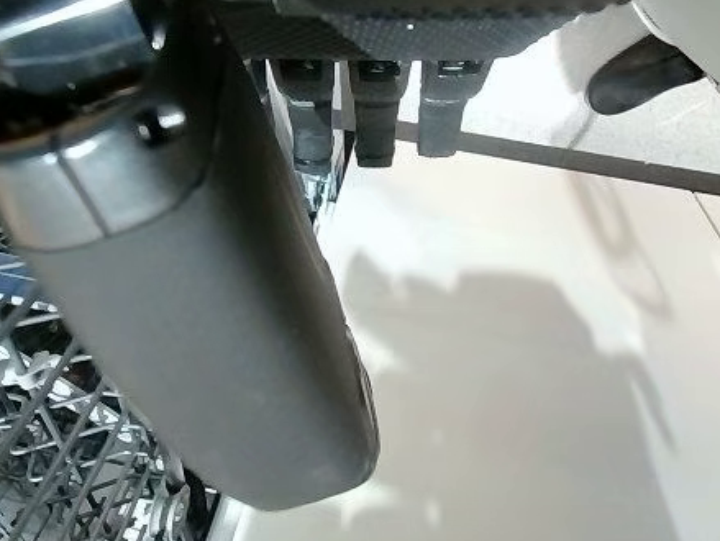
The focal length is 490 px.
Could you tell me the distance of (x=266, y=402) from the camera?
0.070 metres

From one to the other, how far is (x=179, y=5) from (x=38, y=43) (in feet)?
0.043

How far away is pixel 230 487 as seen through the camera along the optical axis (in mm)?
86

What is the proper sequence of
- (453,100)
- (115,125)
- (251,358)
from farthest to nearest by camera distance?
(453,100)
(251,358)
(115,125)

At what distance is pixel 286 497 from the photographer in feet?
0.304

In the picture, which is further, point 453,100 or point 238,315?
point 453,100

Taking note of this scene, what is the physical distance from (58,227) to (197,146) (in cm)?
1.6

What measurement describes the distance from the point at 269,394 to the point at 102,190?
0.037 meters

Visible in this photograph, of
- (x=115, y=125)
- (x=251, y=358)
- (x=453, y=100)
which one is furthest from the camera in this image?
(x=453, y=100)

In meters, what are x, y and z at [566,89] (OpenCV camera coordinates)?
(0.304, -0.268, 0.745)

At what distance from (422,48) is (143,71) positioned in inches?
1.71

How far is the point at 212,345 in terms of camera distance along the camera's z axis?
0.061 m

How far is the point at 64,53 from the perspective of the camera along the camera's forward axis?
4.5 centimetres

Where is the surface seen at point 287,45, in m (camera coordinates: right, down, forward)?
(-0.012, -0.038, 0.083)

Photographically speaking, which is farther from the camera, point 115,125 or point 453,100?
point 453,100

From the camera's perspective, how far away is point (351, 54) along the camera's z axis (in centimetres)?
8.6

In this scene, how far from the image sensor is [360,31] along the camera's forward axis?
6.8 cm

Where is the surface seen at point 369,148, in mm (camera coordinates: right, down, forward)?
(4, -45, 184)

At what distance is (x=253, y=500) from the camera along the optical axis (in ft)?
0.302

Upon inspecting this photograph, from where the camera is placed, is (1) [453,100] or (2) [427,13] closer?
(2) [427,13]

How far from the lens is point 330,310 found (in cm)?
7.5

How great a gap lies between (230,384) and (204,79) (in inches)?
1.52
